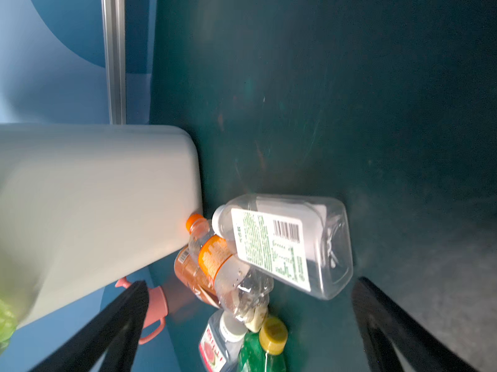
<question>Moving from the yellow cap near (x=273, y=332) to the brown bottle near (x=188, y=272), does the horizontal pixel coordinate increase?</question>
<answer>no</answer>
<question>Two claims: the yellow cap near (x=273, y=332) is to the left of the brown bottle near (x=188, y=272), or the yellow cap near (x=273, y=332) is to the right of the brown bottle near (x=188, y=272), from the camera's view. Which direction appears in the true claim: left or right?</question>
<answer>right</answer>
